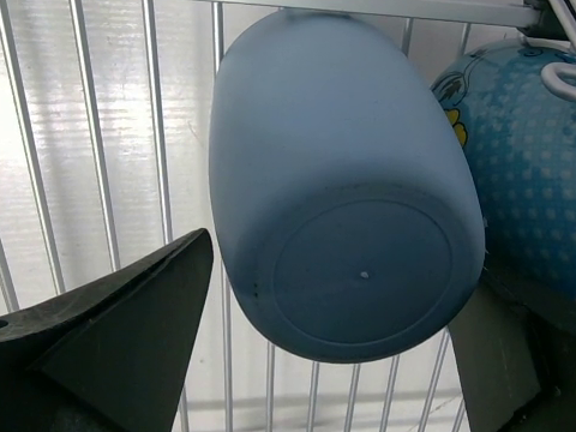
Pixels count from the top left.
Query: Is the blue cup at [349, 231]'s width bigger than 11cm?
(1) No (2) Yes
Result: (1)
Query: How far apart, point to point, are the dish rack at [465, 17] and the blue cup at [349, 231]?
(1) 10.0cm (2) 19.0cm
Result: (1)
